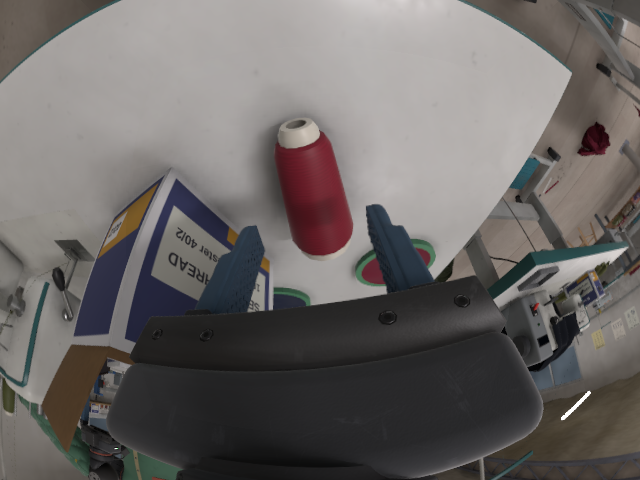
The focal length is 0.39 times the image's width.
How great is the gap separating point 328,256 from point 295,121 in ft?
0.384

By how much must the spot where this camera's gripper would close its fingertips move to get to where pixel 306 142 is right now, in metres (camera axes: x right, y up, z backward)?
(-0.004, 0.054, 0.007)

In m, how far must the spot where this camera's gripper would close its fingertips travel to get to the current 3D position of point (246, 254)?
0.046

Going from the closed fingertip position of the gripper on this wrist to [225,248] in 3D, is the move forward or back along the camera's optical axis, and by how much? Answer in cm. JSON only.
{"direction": "forward", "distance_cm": 7.1}

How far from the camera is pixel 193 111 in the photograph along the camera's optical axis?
14.4 centimetres

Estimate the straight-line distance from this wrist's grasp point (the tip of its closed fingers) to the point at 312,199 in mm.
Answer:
26

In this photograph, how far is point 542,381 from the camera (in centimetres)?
393.2

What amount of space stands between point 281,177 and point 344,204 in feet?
0.177

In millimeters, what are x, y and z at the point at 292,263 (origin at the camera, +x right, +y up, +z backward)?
(-36, -31, -320)

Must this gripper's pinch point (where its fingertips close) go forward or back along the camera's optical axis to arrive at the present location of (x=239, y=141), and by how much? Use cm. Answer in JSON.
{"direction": "forward", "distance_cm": 1.9}

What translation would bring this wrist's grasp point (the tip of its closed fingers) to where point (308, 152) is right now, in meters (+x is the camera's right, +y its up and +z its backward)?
(-0.003, 0.047, 0.006)

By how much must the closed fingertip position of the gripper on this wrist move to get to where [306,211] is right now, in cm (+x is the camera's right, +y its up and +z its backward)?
(-0.5, 1.4, -2.4)

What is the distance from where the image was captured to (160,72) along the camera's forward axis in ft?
0.374

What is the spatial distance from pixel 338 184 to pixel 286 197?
0.127 feet

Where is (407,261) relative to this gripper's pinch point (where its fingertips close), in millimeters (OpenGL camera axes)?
(39, -15, 60)

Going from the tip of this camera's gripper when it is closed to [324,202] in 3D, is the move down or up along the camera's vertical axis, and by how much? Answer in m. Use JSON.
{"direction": "up", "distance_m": 0.020}

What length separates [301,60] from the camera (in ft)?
0.415

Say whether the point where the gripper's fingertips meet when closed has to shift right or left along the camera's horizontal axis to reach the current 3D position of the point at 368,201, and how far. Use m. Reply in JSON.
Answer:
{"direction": "right", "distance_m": 0.052}

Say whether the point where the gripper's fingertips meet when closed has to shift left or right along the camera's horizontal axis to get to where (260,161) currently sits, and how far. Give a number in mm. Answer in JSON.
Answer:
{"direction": "left", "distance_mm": 44}

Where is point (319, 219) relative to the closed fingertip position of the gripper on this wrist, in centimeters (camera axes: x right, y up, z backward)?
(0.4, 0.8, -2.9)
